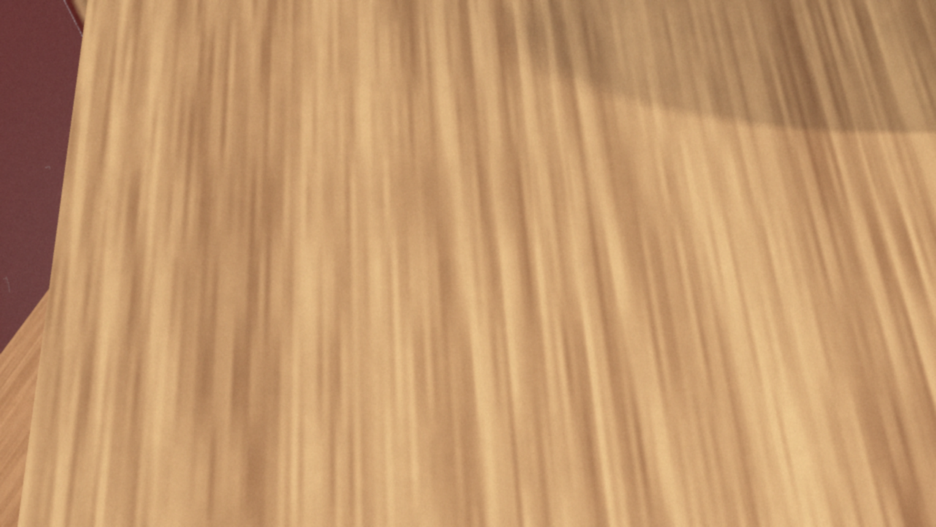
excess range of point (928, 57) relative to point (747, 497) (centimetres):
4
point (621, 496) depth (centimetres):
16
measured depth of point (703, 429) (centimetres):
17
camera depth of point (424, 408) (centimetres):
17
